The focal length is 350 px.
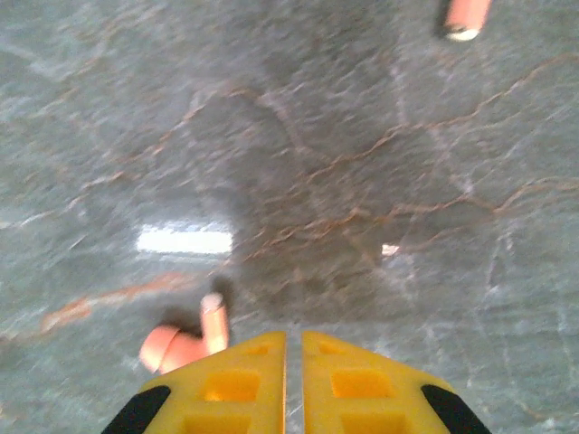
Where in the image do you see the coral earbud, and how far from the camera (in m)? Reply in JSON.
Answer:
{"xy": [181, 339], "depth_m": 0.100}

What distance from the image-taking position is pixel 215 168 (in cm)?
8.3

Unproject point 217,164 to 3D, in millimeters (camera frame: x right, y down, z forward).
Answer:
(-18, -12, 83)

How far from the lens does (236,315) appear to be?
0.102 meters

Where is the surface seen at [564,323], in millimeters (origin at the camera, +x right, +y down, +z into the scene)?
(74, 30, 95)

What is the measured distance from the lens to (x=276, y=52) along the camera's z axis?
71mm

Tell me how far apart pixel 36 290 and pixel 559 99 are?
0.142 meters

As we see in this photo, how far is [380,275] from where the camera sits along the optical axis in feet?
0.305

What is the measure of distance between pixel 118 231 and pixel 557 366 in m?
0.130

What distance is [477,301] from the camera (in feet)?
0.310

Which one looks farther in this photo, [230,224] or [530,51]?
[230,224]

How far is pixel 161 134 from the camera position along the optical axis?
3.16 inches

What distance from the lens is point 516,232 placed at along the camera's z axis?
8.5cm

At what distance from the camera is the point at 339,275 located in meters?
0.094

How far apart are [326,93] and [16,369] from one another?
0.445 ft

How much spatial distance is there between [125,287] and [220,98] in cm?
6.1

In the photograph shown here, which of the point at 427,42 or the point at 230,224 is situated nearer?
the point at 427,42

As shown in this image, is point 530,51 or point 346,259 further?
point 346,259
